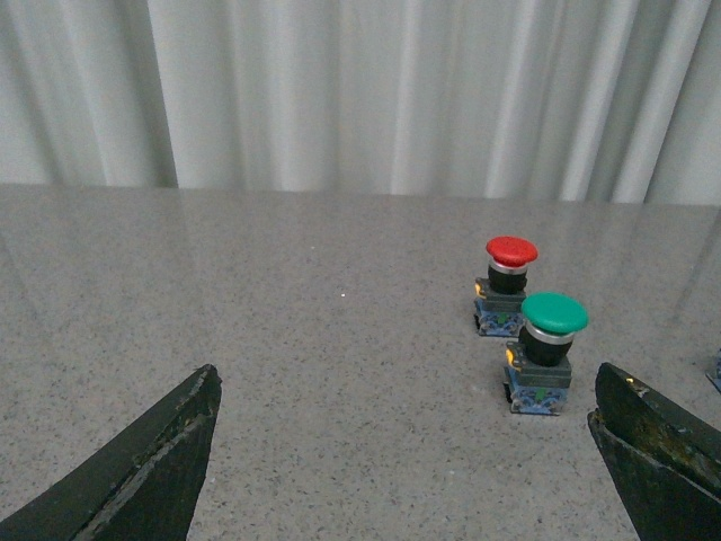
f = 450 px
### whats closer to the camera the spot at pixel (624, 331) or the spot at pixel (635, 206)
Answer in a sentence.
The spot at pixel (624, 331) is closer.

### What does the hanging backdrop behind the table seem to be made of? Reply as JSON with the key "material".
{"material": "fabric"}

### How far is the green button near (543, 353) from where the picture was taken? Answer in a sentence.
That's 26.8cm.

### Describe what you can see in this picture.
Two push buttons, one red and one green, stand on small dark bases on a speckled grey-brown surface, with a pale pleated curtain behind and your dark gripper fingers at the lower left and right.

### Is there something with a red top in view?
Yes, there is.

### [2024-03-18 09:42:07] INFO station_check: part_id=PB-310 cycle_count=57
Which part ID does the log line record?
PB-310

### Depth of the spot at pixel (19, 94) from the viewer? Tell me briefly.
Looks like 63.3cm.

